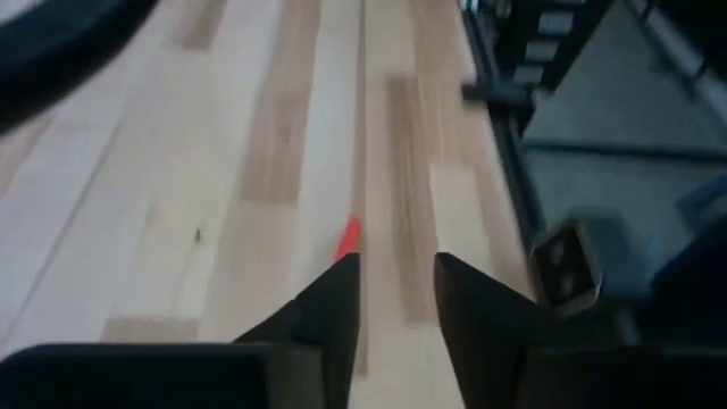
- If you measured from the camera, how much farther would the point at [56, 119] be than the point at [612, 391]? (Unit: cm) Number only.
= 21.1
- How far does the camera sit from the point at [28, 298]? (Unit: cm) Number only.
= 18.5
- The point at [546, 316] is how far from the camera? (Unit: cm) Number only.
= 6.7
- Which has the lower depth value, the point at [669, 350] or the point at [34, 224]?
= point at [669, 350]
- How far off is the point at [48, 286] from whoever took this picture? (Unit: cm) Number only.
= 18.9
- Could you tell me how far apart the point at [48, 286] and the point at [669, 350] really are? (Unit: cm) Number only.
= 24.9
